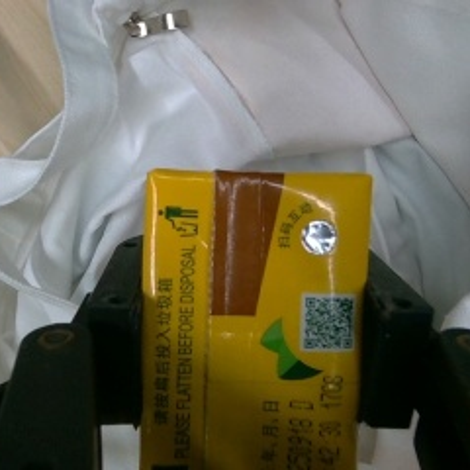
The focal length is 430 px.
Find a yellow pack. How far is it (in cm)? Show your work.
Location: (257, 237)
Edges: (144, 319), (360, 324)
Apparent size = sqrt((360 - 144)^2 + (324 - 319)^2) = 216 px
Real size: about 3.8 cm
Distance from the camera = focal length * real size / apparent size = 430 * 3.8 / 216 = 7.6 cm
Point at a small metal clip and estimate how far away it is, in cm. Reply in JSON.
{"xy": [141, 26], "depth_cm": 21.3}
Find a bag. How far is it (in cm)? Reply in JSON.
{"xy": [443, 94], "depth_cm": 18.2}
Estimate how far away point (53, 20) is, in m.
0.184
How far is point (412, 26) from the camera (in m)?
0.176
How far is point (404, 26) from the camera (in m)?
0.178
